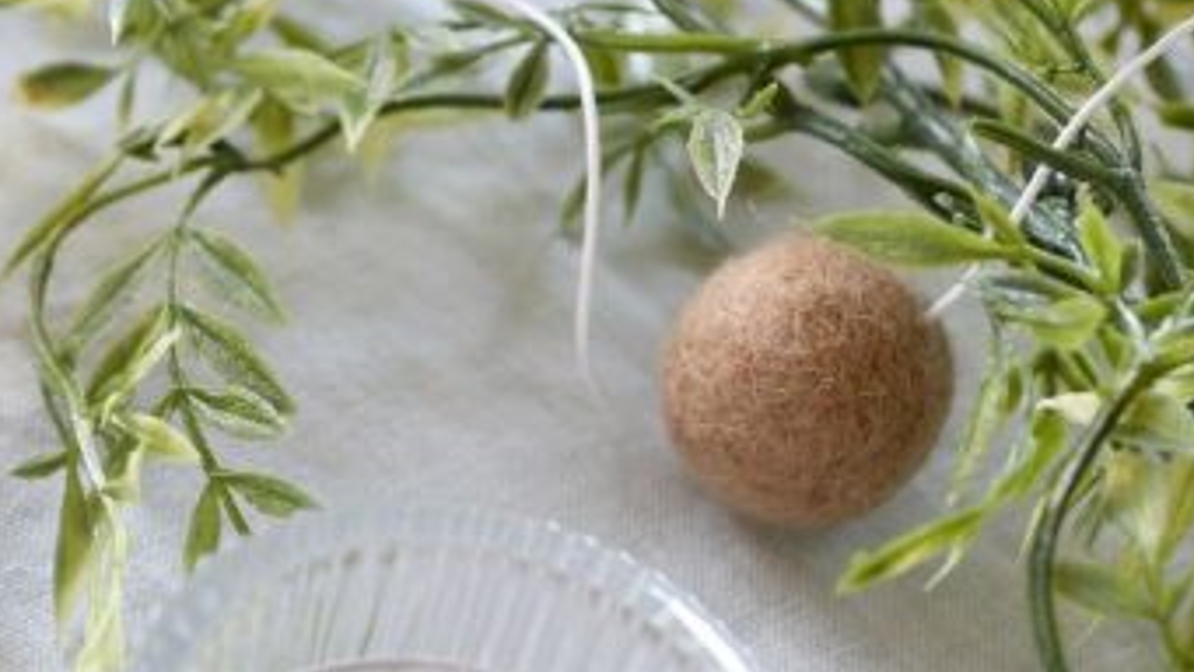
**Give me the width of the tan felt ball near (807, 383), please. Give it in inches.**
1.0 inches.

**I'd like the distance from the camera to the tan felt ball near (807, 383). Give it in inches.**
13.7 inches.

